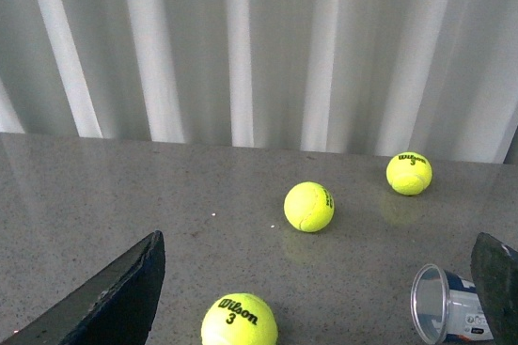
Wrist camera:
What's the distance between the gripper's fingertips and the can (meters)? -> 0.282
